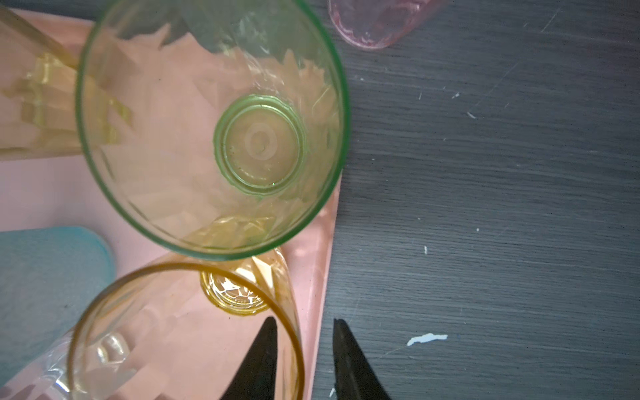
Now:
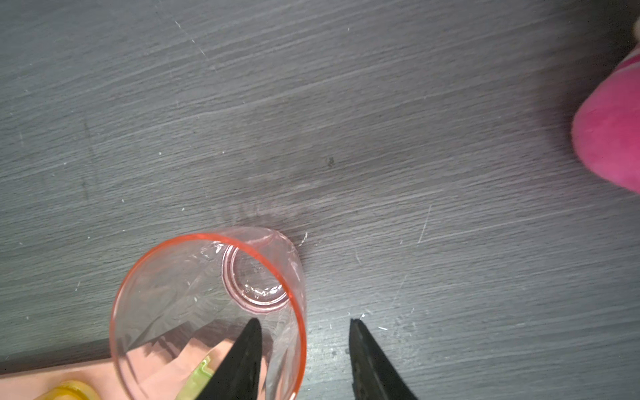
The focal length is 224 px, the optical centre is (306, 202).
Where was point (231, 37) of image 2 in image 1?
out of view
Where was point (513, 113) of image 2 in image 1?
out of view
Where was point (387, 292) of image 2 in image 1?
[490, 77]
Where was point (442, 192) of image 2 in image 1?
out of view
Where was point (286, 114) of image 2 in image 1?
out of view
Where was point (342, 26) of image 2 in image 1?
out of view
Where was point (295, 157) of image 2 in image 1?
out of view
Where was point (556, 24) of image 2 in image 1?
out of view
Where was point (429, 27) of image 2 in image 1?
out of view
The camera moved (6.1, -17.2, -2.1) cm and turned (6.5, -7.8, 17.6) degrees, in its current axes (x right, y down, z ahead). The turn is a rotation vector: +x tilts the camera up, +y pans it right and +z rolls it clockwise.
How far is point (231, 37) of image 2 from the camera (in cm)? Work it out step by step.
In image 1: out of view, so can't triangulate
Depth ≈ 17.7 cm
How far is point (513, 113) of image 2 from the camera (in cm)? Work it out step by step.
In image 1: out of view, so can't triangulate
Depth ≈ 16.1 cm
